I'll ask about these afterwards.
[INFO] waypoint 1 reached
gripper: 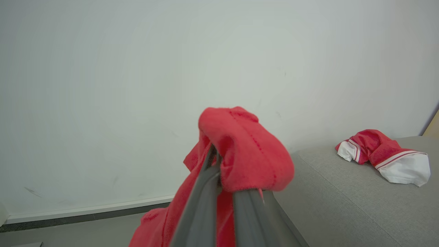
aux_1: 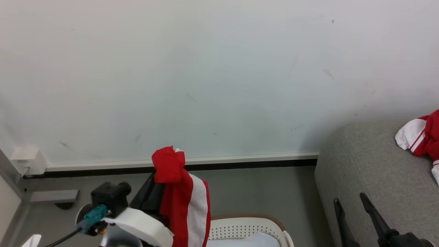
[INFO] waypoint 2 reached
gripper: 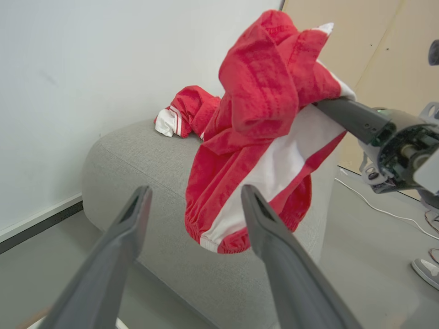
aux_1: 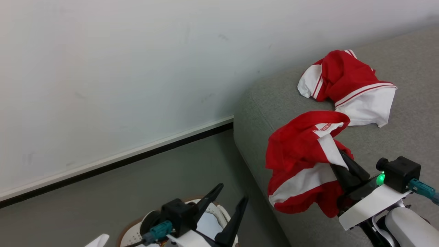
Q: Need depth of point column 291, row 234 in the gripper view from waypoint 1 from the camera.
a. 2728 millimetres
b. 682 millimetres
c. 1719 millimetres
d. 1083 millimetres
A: b. 682 millimetres
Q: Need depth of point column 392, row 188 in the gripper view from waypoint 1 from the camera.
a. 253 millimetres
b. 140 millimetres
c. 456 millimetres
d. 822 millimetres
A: c. 456 millimetres
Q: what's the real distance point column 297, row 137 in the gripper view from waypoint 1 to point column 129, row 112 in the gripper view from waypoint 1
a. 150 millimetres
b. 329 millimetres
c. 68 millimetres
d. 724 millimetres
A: d. 724 millimetres
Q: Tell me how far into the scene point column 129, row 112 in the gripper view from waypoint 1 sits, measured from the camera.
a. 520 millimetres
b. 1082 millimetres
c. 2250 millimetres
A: a. 520 millimetres
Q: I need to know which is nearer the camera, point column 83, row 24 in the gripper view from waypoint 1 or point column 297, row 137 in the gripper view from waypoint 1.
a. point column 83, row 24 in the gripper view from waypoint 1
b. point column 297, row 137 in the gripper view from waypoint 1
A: a. point column 83, row 24 in the gripper view from waypoint 1
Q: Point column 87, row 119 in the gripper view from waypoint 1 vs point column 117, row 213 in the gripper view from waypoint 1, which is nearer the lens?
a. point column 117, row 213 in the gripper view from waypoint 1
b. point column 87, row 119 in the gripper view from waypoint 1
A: b. point column 87, row 119 in the gripper view from waypoint 1
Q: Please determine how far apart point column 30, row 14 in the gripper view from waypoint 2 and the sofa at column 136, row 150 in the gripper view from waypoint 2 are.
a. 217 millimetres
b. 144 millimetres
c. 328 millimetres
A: c. 328 millimetres
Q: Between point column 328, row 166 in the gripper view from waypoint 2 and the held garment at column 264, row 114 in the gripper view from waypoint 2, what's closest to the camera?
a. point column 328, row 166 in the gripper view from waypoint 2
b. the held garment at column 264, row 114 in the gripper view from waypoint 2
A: b. the held garment at column 264, row 114 in the gripper view from waypoint 2
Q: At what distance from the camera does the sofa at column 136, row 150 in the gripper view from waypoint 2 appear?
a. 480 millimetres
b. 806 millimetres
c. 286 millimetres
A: a. 480 millimetres
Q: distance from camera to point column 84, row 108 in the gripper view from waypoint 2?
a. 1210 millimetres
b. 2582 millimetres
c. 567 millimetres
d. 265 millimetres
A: c. 567 millimetres
